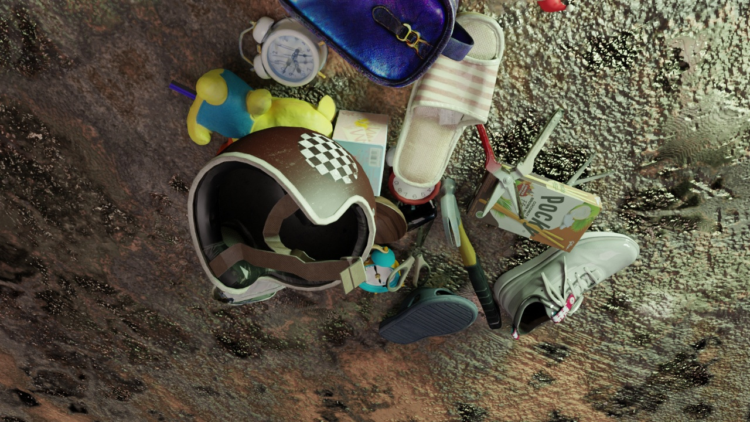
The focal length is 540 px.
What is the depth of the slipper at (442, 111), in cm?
76.1
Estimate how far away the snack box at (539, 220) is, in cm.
87.8
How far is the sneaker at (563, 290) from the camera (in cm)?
92.9
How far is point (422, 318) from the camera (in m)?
0.995
